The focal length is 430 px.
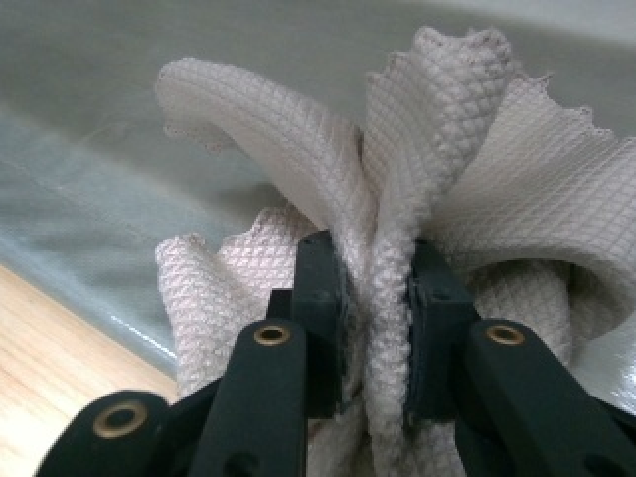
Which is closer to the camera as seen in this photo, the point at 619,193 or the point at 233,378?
the point at 233,378

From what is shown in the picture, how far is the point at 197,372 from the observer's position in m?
0.092

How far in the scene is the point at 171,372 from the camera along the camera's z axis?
100mm

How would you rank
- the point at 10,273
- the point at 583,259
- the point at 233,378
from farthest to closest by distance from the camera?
the point at 10,273
the point at 583,259
the point at 233,378

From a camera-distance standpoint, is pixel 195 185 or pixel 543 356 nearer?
pixel 543 356

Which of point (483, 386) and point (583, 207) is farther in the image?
point (583, 207)

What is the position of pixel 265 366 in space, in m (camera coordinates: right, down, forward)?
(-0.008, 0.019, 0.063)

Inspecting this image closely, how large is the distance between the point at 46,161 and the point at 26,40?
10.0cm

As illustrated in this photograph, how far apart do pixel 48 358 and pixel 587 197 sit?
14.4 centimetres

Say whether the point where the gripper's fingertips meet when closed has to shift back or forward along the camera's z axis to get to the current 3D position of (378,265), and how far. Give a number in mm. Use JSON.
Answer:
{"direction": "back", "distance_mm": 25}

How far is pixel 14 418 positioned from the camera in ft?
0.358

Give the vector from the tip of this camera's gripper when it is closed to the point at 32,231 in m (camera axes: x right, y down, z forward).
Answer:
(-0.109, -0.011, 0.038)

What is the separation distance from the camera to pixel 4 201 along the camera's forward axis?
159mm

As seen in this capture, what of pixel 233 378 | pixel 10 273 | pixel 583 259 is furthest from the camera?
pixel 10 273

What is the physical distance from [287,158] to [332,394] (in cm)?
5.7

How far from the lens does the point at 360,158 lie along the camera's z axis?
0.363 ft

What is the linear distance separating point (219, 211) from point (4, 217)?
79mm

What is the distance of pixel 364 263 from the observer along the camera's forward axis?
93 millimetres

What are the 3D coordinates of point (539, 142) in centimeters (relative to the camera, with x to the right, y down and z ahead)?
(7.4, -3.2, 14.2)

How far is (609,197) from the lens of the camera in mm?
98

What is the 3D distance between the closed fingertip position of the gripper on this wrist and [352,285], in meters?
0.020

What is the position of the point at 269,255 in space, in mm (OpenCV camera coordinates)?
(-14, 5, 123)

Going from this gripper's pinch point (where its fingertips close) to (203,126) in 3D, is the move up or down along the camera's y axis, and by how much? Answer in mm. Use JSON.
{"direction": "up", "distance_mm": 44}

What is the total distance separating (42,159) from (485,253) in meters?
0.169

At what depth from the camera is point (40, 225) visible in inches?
5.97

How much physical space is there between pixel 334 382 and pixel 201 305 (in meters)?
0.041

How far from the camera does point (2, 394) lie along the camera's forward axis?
113 millimetres
